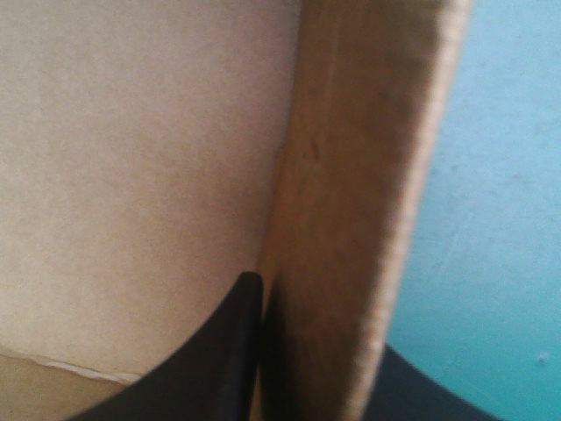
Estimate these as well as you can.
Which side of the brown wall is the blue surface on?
the right side
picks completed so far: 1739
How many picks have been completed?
1739 picks
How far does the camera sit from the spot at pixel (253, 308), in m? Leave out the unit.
0.098
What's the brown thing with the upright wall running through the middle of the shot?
looks like a cardboard box
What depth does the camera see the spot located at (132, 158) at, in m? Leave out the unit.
0.163
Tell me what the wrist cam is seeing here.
A blurry close-up of the inside and wall of what looks like a cardboard box, with a blue-teal surface outside it and dark gripper tips at the bottom.
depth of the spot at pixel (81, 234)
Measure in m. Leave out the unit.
0.172
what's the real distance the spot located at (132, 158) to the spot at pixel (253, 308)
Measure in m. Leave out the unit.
0.090
